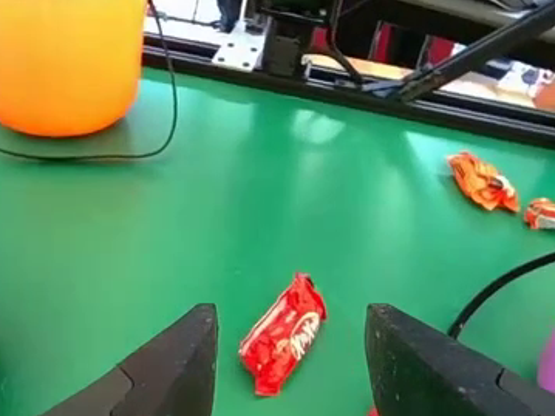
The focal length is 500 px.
The picture puts the spot at (510, 379) at a depth of 71 millimetres.
As for the spot at (71, 271) and the spot at (442, 42), the farther away is the spot at (442, 42).
From the look of it, the spot at (79, 342) is 280 millimetres from the camera.
The estimated distance from the spot at (229, 388) to the spot at (71, 271) is 134 millimetres.
In this image, the depth of the spot at (384, 242) is roughly 413 millimetres.
The picture puts the spot at (163, 302) at a depth of 317 millimetres.
Along the camera's viewing axis, the spot at (229, 388) is 277 millimetres out.
The distance from the spot at (384, 242) to the spot at (163, 302) is 189 millimetres.
